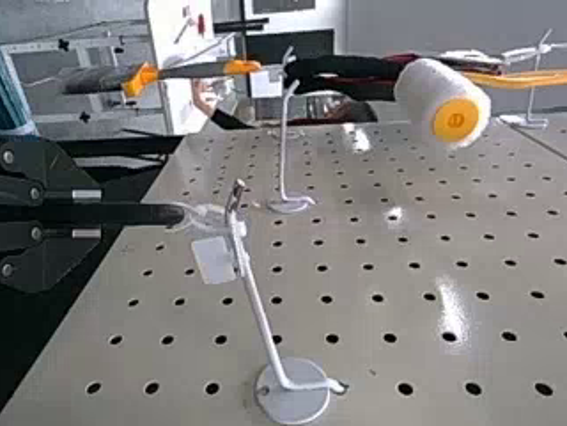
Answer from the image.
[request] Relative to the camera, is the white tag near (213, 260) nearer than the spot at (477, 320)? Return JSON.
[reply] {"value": true}
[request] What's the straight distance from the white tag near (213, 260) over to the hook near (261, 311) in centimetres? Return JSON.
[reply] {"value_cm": 2.9}
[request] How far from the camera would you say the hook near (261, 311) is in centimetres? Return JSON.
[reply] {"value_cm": 15.4}
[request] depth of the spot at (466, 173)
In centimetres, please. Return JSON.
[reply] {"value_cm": 36.7}
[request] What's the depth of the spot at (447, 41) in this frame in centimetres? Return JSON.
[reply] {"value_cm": 386.7}
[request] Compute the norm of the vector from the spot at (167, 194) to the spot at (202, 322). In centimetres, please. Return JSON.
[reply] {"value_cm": 17.6}
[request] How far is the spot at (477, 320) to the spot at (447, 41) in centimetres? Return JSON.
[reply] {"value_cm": 431.4}
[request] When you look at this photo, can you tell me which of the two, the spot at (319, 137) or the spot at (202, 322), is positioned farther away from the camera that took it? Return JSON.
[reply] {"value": "spot at (319, 137)"}
